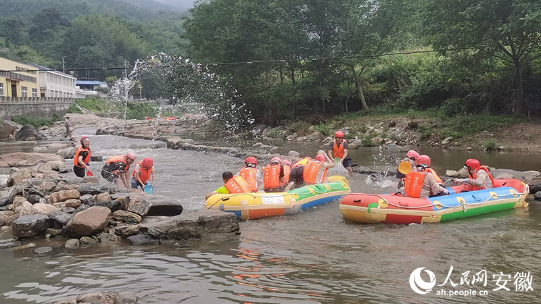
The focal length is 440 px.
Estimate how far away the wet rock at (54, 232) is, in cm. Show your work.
Endpoints: (45, 232), (61, 232)
Real size ≈ 25.9 cm
Apparent size = 61 − 45 = 16 px
Depth = focal length × real size ÷ apparent size = 440 × 25.9 ÷ 16 = 712.2 cm
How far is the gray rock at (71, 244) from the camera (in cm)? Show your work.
Endpoints: (64, 245), (80, 243)
Real size ≈ 23.8 cm
Apparent size = √((80 − 64)² + (245 − 243)²) = 16 px
Depth = focal length × real size ÷ apparent size = 440 × 23.8 ÷ 16 = 654.5 cm
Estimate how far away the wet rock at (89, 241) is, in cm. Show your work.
Endpoints: (79, 241), (96, 240)
Real size ≈ 27.0 cm
Apparent size = √((96 − 79)² + (241 − 240)²) = 17 px
Depth = focal length × real size ÷ apparent size = 440 × 27.0 ÷ 17 = 698.8 cm
